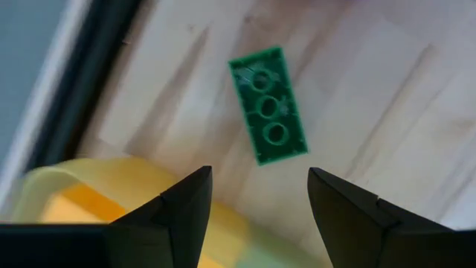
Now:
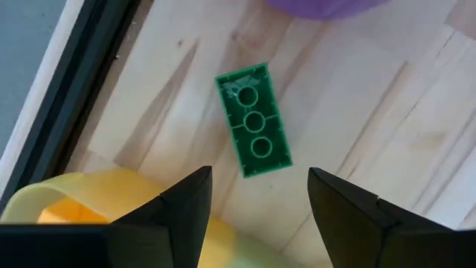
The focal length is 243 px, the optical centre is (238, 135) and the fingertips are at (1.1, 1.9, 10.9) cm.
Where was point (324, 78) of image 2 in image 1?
[342, 62]
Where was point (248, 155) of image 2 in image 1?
[262, 142]
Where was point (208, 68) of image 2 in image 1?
[220, 52]
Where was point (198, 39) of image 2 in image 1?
[209, 23]
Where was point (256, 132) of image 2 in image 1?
[271, 117]
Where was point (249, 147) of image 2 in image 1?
[263, 134]
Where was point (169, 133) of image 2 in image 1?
[180, 122]
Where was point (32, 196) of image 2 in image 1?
[45, 179]
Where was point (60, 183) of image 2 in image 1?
[72, 168]
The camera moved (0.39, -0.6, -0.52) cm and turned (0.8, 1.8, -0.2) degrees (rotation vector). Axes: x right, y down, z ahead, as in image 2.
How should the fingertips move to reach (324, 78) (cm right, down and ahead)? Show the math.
Match in image 1: (342, 62)
Lens distortion: small
With the camera's turn undone = (342, 62) rotated by (-0.8, -1.8, 0.2) degrees = (333, 67)
Shift in y = 67 - 78 = -11 px
Pixels from centre = 67 - 135 = -68 px
Depth = (focal length × move down - pixels from centre × move ahead) / shift = (243 × (-0.6) - (-68) × (-0.52)) / (-11) = (-145.8 - 35.36) / (-11) = -181.16 / (-11) = 16.5 cm
Right of the camera = (x - centre x) × depth / focal length = (324 - 238) × 16.5 / 243 = 5.8 cm
Down from the camera = (y - centre y) × depth / focal length = (78 - 135) × 16.5 / 243 = -3.9 cm
From the fingertips = (right, down, depth) - fingertips = (5.8, -3.9, 16.5) - (1.1, 1.9, 10.9) = (4.7, -5.8, 5.6) cm
Would closing now pinch that exact spot? no
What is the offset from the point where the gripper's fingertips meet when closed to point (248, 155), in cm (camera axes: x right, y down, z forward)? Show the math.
Match in image 1: (262, 142)
Lens distortion: small
With the camera's turn undone = (262, 142) rotated by (-0.8, -1.8, 0.2) degrees = (254, 145)
Shift in y = 145 - 155 = -10 px
Pixels from centre = 145 - 135 = 10 px
Depth = (focal length × move down - pixels from centre × move ahead) / shift = (243 × (-0.6) - 10 × (-0.52)) / (-10) = (-145.8 - (-5.2)) / (-10) = -140.6 / (-10) = 14.1 cm
Right of the camera = (x - centre x) × depth / focal length = (248 - 238) × 14.1 / 243 = 0.6 cm
Down from the camera = (y - centre y) × depth / focal length = (155 - 135) × 14.1 / 243 = 1.2 cm
From the fingertips = (right, down, depth) - fingertips = (0.6, 1.2, 14.1) - (1.1, 1.9, 10.9) = (-0.5, -0.7, 3.2) cm
Would closing now pinch that exact spot? no
